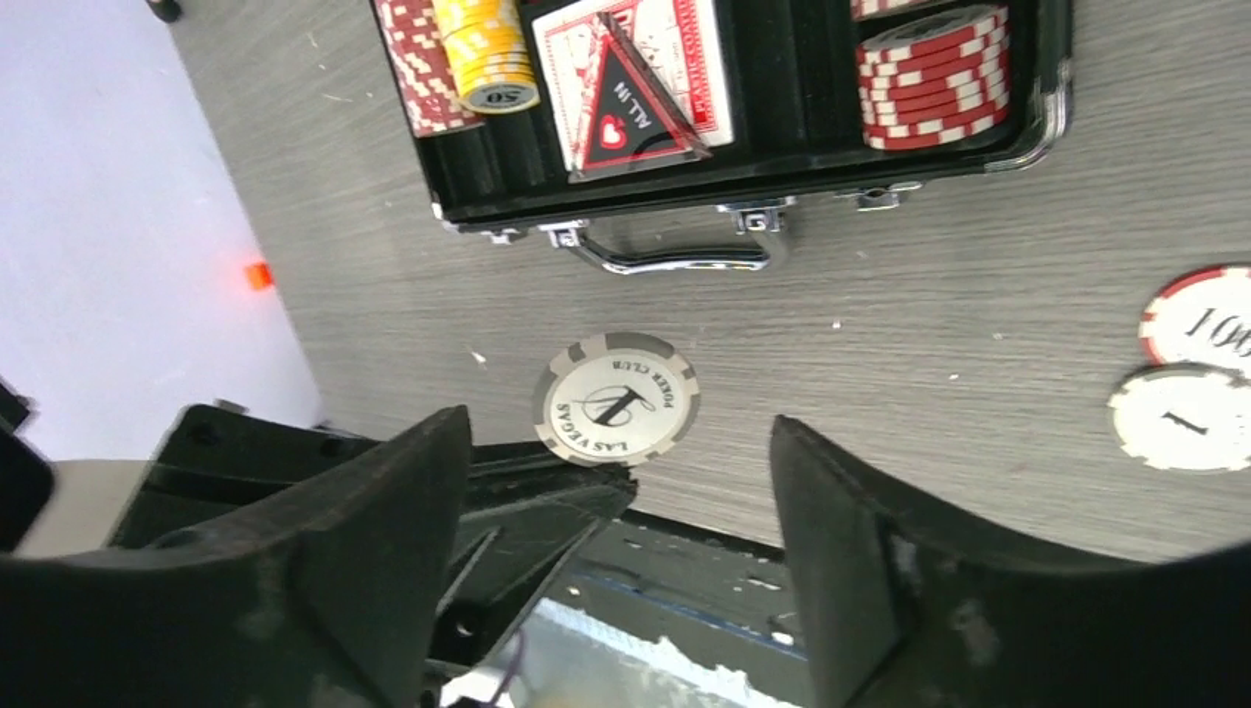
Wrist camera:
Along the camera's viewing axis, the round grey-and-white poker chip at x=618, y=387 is 15 cm out.
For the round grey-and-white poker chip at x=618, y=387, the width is 4 cm.
